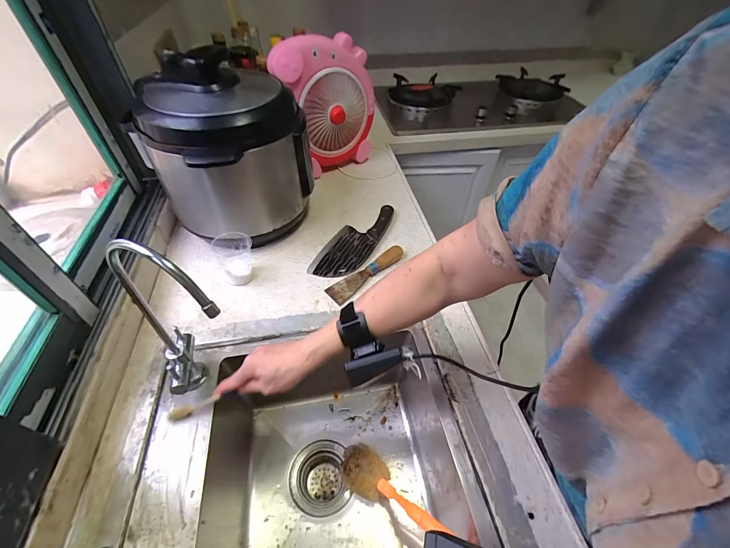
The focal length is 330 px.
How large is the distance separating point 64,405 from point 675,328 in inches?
22.79

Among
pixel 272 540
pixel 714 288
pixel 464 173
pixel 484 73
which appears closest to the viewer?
pixel 714 288

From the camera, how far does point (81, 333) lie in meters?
0.445

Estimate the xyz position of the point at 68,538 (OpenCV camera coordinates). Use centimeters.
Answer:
(-31.1, 27.7, 34.3)

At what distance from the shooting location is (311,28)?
1952mm

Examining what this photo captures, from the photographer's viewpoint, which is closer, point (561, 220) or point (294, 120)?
point (561, 220)

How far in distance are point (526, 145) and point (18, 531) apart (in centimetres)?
141.7

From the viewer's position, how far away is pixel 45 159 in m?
0.703

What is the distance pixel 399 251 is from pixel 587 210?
43.9 centimetres

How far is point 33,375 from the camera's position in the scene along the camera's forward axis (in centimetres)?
37.9

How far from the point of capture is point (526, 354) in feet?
4.112

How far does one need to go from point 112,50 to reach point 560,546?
972mm

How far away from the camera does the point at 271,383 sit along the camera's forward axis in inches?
15.98

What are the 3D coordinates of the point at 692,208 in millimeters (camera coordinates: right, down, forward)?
(169, -34, 169)

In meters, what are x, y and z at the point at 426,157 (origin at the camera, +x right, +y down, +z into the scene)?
(0.212, -0.398, 1.123)

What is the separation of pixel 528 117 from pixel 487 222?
1175 mm

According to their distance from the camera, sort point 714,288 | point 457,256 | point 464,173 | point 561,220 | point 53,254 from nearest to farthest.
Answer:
point 714,288 → point 561,220 → point 457,256 → point 53,254 → point 464,173

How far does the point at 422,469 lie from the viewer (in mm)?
546

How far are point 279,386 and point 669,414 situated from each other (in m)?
0.361

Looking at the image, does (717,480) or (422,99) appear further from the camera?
(422,99)

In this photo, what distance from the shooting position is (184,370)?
44.1cm

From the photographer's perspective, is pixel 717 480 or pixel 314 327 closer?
pixel 717 480

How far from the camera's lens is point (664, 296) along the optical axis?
18.9cm
